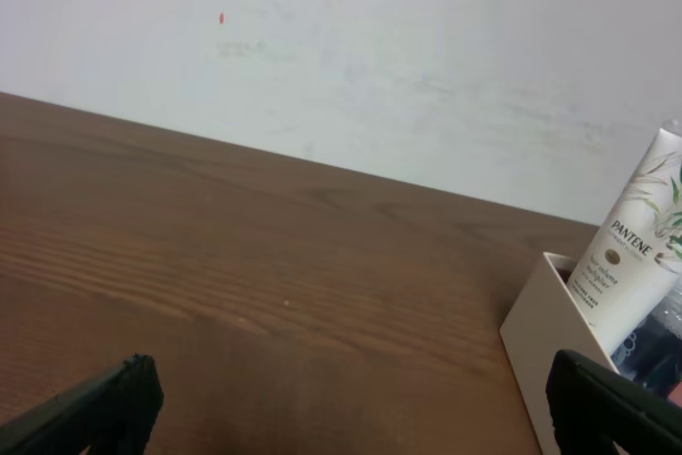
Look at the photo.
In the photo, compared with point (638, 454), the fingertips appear higher.
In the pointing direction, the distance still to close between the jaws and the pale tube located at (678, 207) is 0.15 m.
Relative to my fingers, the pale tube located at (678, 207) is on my right.
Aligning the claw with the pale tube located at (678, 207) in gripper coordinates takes 0.20 m to the right and 0.02 m down.
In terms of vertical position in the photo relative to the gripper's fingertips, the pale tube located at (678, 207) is further up.
